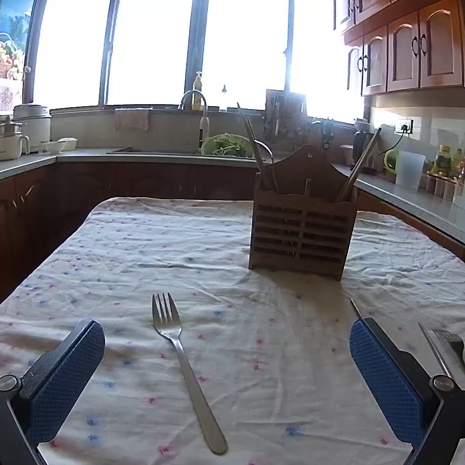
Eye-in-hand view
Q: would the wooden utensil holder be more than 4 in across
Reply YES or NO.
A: YES.
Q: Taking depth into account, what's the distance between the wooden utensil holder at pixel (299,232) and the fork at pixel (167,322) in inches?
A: 8.5 in.
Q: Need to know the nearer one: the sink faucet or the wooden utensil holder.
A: The wooden utensil holder.
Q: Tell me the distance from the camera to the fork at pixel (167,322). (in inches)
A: 11.5 in.
